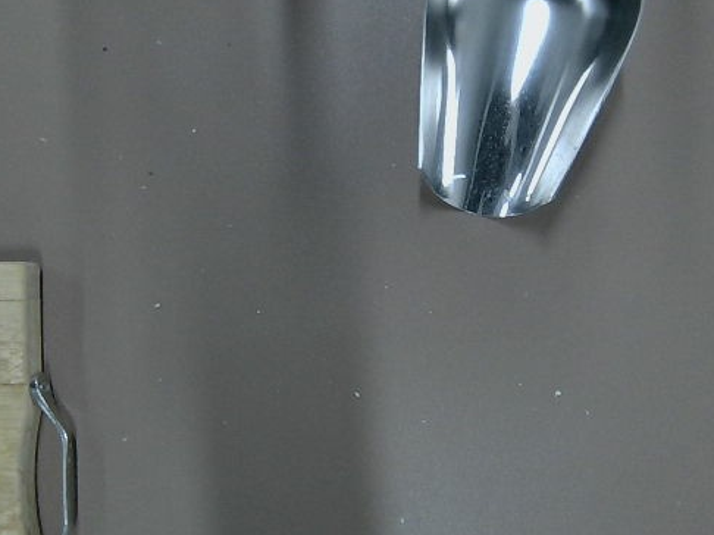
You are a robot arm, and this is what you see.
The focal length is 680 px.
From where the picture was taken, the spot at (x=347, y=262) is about 36.1 cm away.
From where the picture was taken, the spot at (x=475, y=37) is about 32.9 cm away.
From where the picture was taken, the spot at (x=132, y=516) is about 37.0 cm away.
